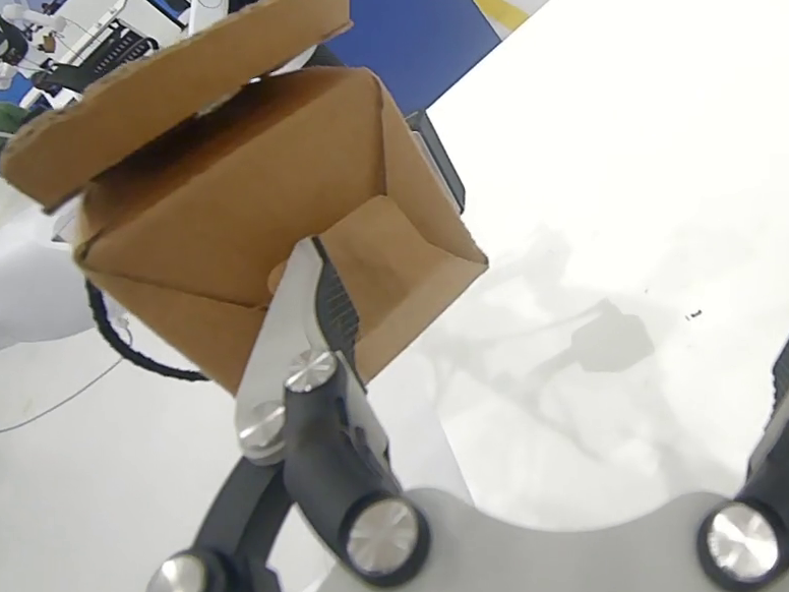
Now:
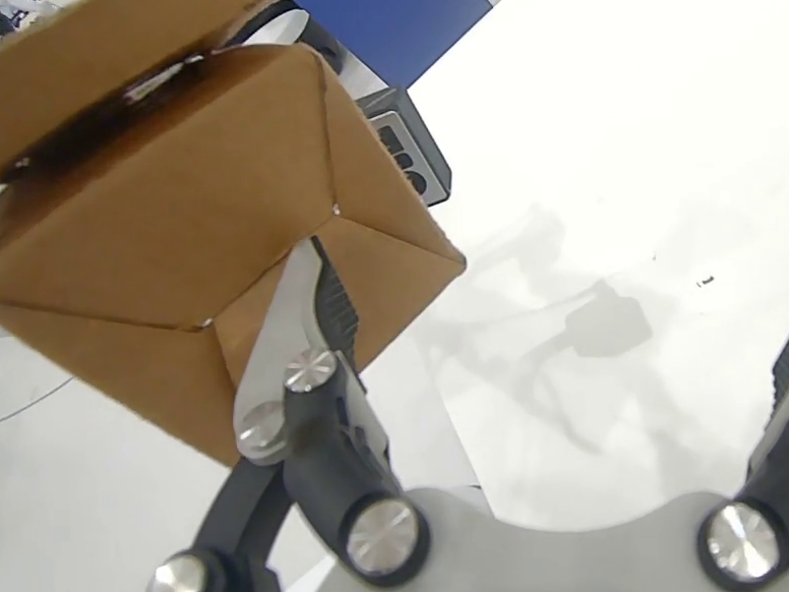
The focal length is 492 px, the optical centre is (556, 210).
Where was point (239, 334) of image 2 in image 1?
hidden
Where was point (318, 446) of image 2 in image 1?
on the gripper
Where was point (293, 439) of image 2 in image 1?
on the gripper
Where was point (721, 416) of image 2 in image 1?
[718, 429]
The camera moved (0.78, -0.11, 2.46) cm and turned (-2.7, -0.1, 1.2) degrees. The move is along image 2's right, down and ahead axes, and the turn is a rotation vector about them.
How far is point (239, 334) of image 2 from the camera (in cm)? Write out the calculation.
In image 1: hidden, so can't triangulate
Estimated depth ≈ 12.0 cm
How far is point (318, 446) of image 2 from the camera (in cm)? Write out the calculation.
In image 1: it moves with the camera, so can't triangulate
Estimated depth ≈ 7.0 cm
